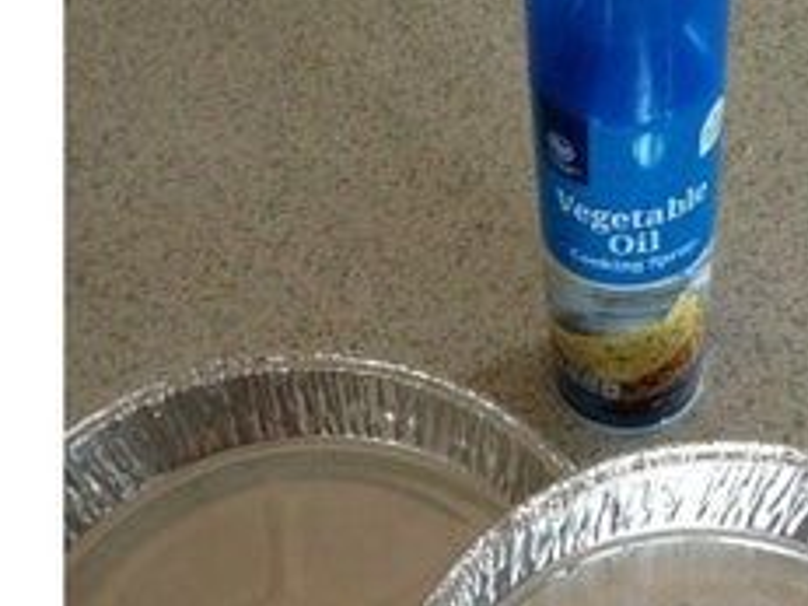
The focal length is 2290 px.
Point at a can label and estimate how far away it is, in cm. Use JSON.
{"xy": [627, 257], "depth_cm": 65.7}
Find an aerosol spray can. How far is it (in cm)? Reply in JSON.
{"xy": [631, 113], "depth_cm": 61.6}
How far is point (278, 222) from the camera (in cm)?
79.5
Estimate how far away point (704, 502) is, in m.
0.700
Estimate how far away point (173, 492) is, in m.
0.738
